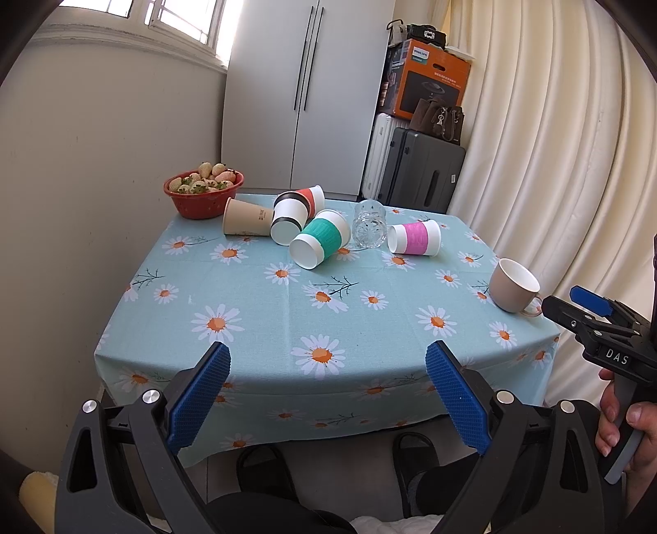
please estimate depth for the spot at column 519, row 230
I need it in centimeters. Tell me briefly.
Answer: The range from the camera to the spot at column 519, row 230 is 91.2 cm.
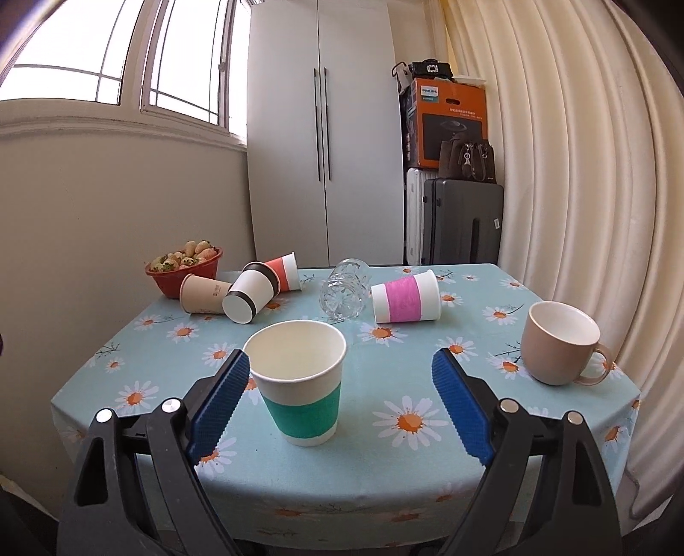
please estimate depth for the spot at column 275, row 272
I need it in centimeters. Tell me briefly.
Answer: The range from the camera to the spot at column 275, row 272 is 46.0 cm.
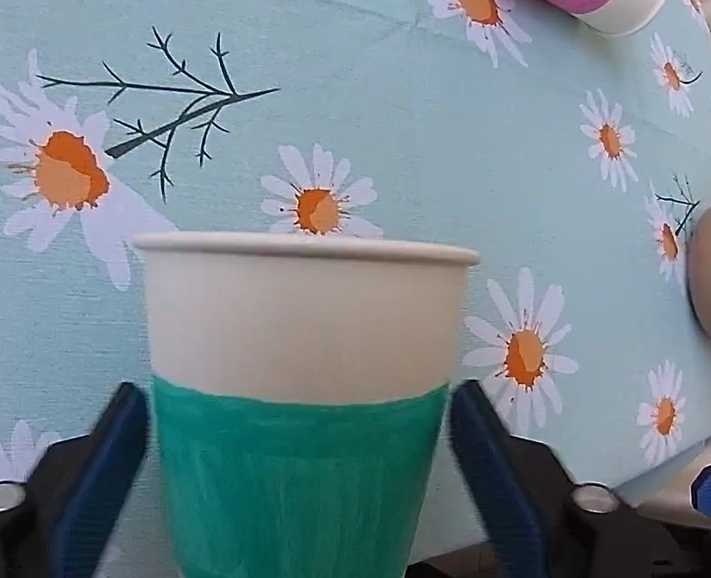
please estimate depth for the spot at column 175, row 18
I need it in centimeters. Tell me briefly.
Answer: The range from the camera to the spot at column 175, row 18 is 14.6 cm.
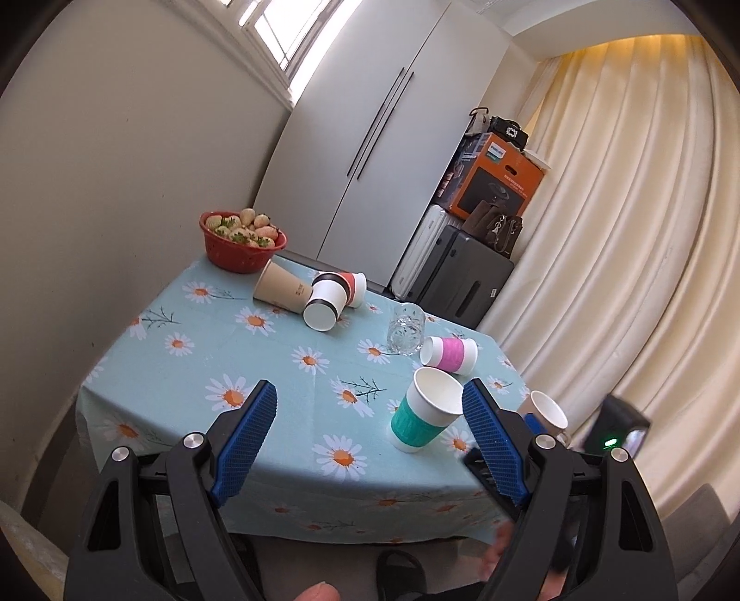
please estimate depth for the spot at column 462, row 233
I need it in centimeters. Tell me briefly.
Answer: The range from the camera to the spot at column 462, row 233 is 137.7 cm.
